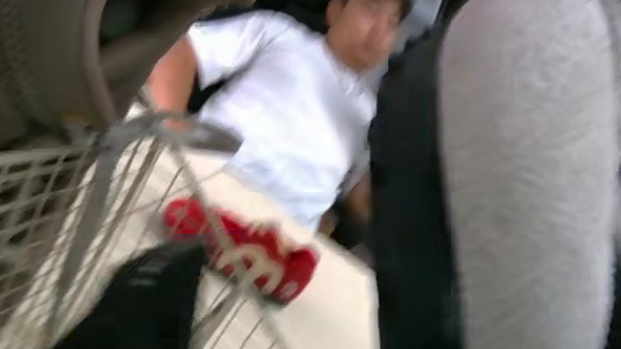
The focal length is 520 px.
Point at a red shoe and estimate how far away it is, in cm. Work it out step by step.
Location: (283, 265)
Edge pixels: (166, 207), (308, 281)
Size in the image = √((308 − 166)² + (281 − 207)²) = 160 px
Real size ≈ 15.2 cm
Distance from the camera = focal length × real size ÷ size in the image = 520 × 15.2 ÷ 160 = 49.4 cm
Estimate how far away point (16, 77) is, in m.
0.14
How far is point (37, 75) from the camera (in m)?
0.14
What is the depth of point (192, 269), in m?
0.09
